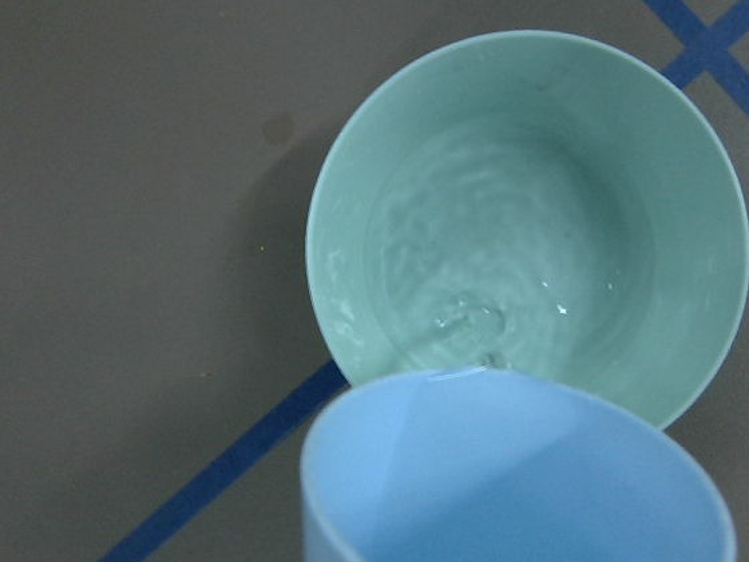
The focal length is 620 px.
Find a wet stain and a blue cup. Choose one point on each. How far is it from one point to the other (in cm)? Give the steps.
Wet stain: at (278, 129), depth ≈ 21.6 cm
Blue cup: at (478, 482), depth ≈ 15.6 cm
Gap across the image ≈ 12.2 cm
Depth gap = 21.6 - 15.6 = 6.0 cm
Straight-line distance = sqrt(gap across the image^2 + depth gap^2) = sqrt(12.2^2 + 6.0^2) = 13.6 cm
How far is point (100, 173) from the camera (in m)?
0.22
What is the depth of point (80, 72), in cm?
21.9
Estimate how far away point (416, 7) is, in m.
0.22
